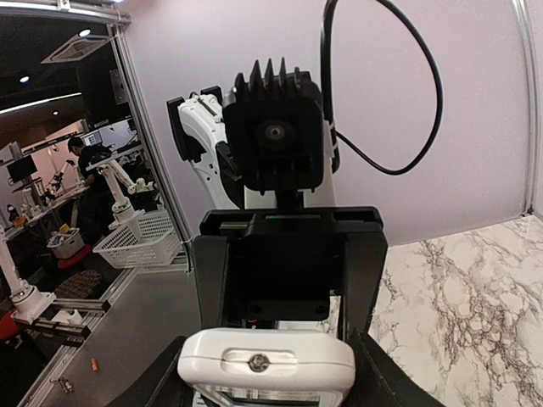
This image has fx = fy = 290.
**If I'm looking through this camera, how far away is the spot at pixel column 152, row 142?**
It's about 0.719m away.

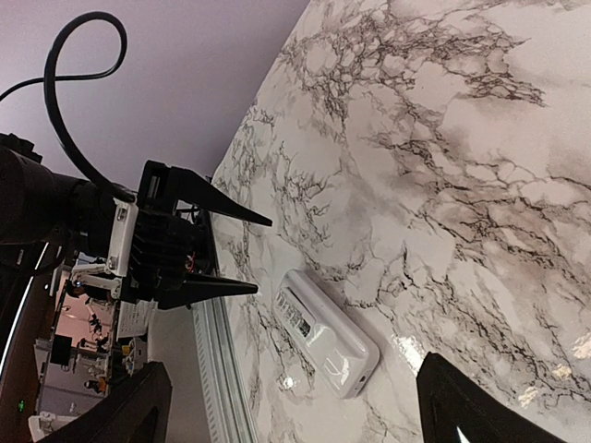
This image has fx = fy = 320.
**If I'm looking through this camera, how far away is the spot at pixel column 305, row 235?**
It's about 0.321m away.

